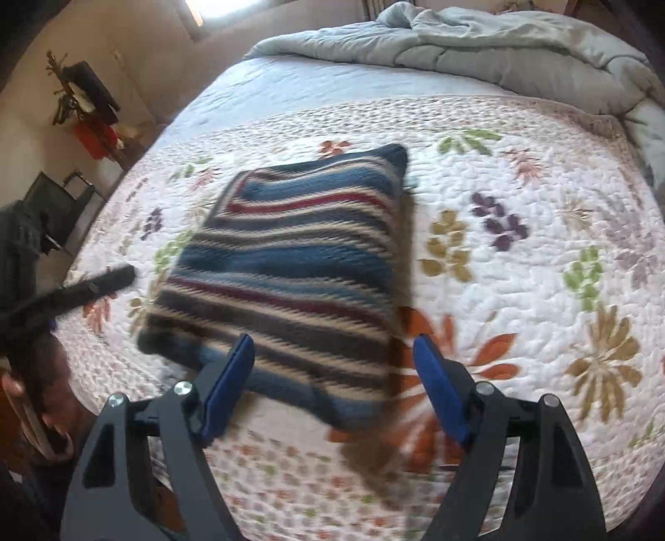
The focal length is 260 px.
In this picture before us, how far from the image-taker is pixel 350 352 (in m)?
0.175

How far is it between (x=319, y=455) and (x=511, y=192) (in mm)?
388

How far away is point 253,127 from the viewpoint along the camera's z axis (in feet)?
1.907

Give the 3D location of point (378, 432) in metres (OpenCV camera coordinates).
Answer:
(0.040, 0.142, 0.194)

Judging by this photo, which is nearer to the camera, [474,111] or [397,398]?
[397,398]

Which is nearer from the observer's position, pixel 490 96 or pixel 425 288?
pixel 425 288

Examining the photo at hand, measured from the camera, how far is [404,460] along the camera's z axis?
0.576ft

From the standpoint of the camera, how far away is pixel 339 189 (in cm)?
24.5

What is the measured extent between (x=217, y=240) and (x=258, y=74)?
1.042 m

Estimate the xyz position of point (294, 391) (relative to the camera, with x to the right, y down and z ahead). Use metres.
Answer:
(-0.030, 0.088, 0.174)

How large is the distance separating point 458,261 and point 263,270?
0.199 meters

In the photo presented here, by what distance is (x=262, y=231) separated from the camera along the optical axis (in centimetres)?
25.1

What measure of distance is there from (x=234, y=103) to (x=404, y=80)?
59.5 centimetres

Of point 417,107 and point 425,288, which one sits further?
point 417,107

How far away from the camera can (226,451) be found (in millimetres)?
214

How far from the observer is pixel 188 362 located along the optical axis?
0.697ft

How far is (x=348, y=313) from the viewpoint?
18.5 cm
